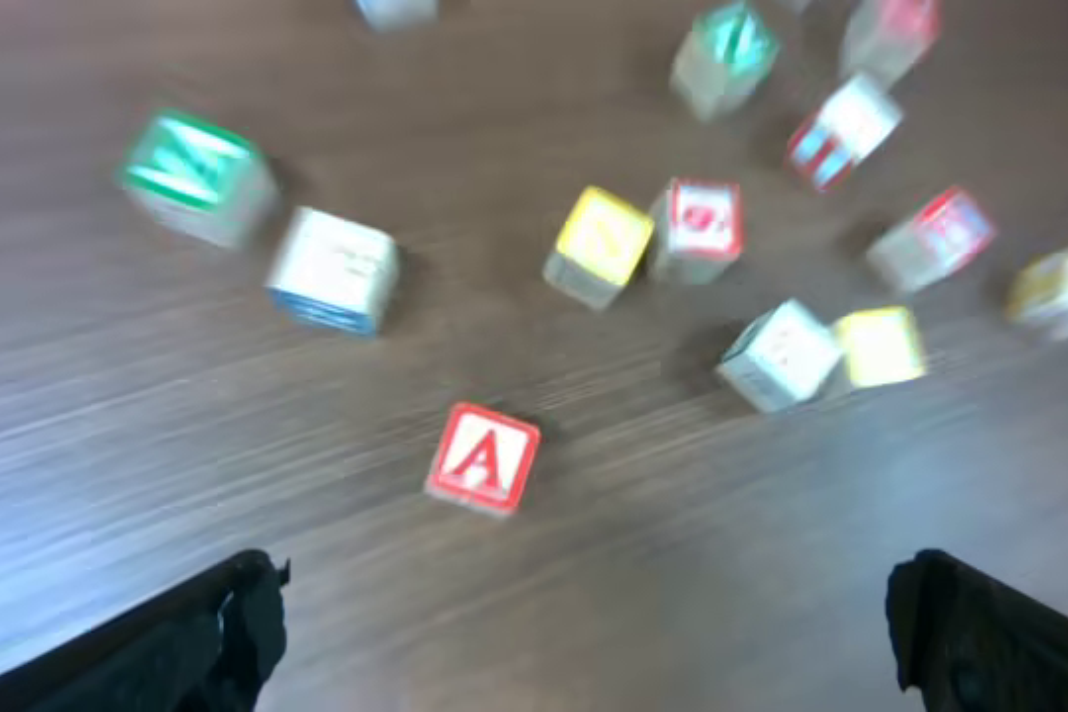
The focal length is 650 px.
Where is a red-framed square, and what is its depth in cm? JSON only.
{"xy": [463, 495], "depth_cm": 23.6}
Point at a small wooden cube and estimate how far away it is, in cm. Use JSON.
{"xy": [335, 269], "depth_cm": 24.5}
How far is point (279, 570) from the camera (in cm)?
23.7
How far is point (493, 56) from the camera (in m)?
0.329
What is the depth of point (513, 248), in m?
0.300
